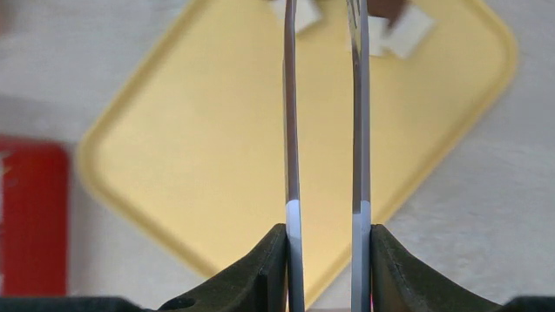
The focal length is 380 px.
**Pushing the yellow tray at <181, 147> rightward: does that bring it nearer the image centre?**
yes

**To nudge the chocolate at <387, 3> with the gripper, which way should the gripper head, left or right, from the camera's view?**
right

